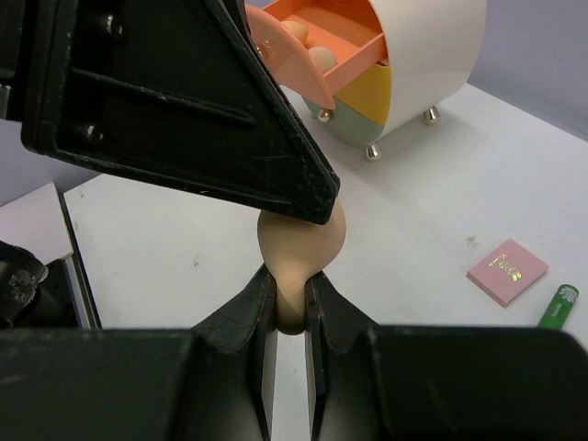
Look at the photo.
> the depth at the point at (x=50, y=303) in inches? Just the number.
17.1
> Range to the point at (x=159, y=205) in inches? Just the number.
22.3
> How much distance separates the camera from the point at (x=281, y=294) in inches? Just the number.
4.6
